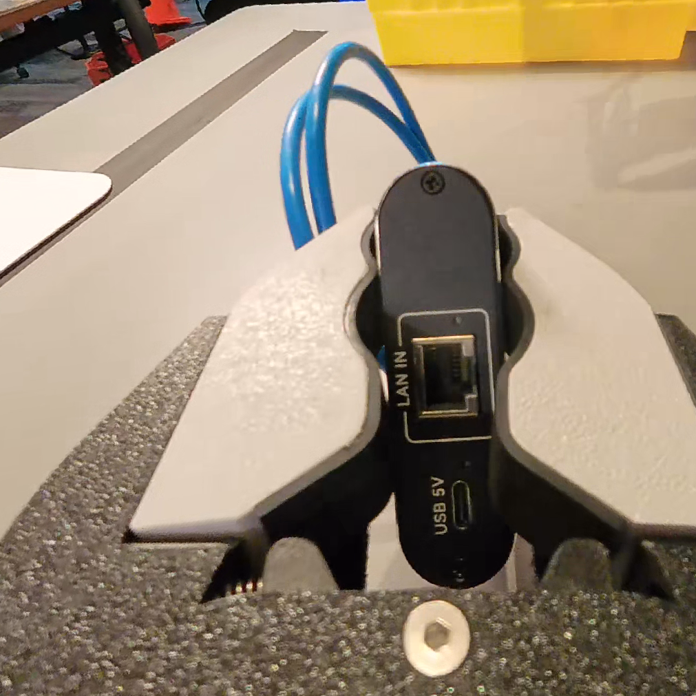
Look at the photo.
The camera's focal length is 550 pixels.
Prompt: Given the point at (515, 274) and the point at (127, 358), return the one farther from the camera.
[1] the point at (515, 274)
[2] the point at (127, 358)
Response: [2]

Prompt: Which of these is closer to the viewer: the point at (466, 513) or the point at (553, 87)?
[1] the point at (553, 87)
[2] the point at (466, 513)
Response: [2]

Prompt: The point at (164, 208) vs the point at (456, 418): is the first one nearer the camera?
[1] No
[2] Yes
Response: [1]

